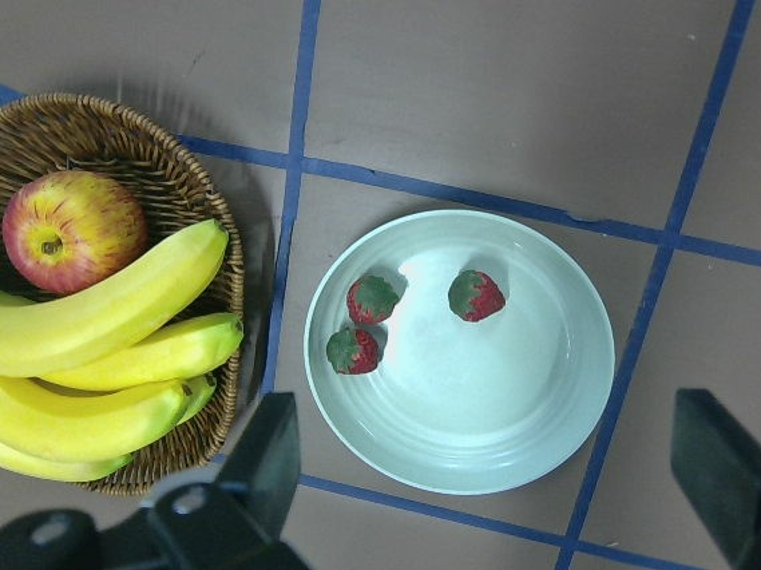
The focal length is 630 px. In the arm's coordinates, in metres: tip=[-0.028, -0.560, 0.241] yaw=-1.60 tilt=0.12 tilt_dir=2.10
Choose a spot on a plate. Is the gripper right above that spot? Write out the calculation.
Plate: at (471, 410)
Where the gripper would land: (503, 222)
Gap right in the image: about -0.021 m
Gap up in the image: about -0.136 m
Image right, in the arm's axes = (cos(yaw), sin(yaw)) = (cos(-1.60), sin(-1.60)) = (-0.029, -1.000)
Image up, in the arm's axes = (-sin(yaw), cos(yaw)) = (1.000, -0.029)
Move = gap right * image right + gap up * image up = -0.021 * (-0.029, -1.000) + (-0.136) * (1.000, -0.029) = (-0.135, 0.025) m
Target = tip + move = (-0.028, -0.560) + (-0.135, 0.025) = (-0.163, -0.535) m
Length of the move = sqrt((-0.135)^2 + 0.025^2) = 0.137 m
Lined up (within 0.02 m)? 0.137 >= 0.02, so no
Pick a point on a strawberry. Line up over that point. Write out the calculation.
Strawberry: at (476, 297)
Where the gripper would land: (503, 222)
Gap right in the image: about -0.016 m
Gap up in the image: about -0.045 m
Image right, in the arm's axes = (cos(yaw), sin(yaw)) = (cos(-1.60), sin(-1.60)) = (-0.029, -1.000)
Image up, in the arm's axes = (-sin(yaw), cos(yaw)) = (1.000, -0.029)
Move = gap right * image right + gap up * image up = -0.016 * (-0.029, -1.000) + (-0.045) * (1.000, -0.029) = (-0.045, 0.017) m
Target = tip + move = (-0.028, -0.560) + (-0.045, 0.017) = (-0.073, -0.543) m
Length of the move = sqrt((-0.045)^2 + 0.017^2) = 0.048 m
Lined up before the move (within 0.02 m)? 0.048 >= 0.02, so no
